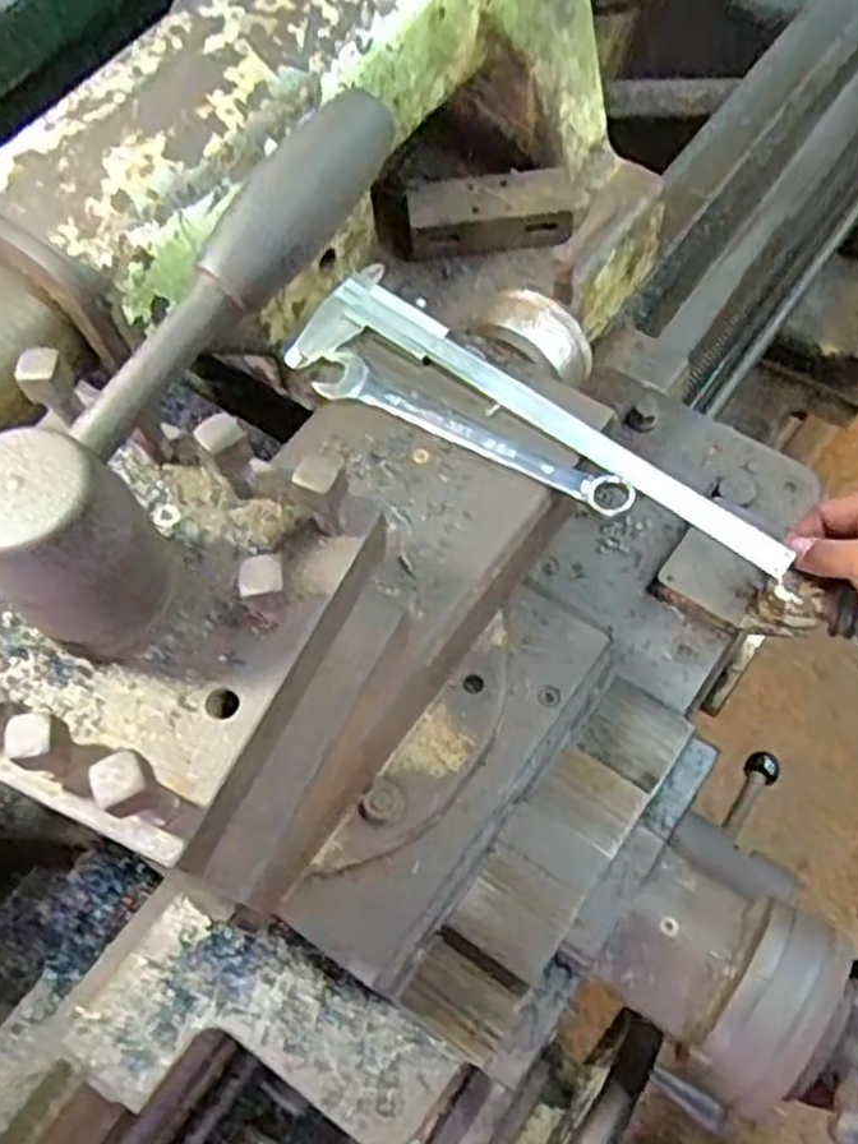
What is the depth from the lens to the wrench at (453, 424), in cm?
46.7
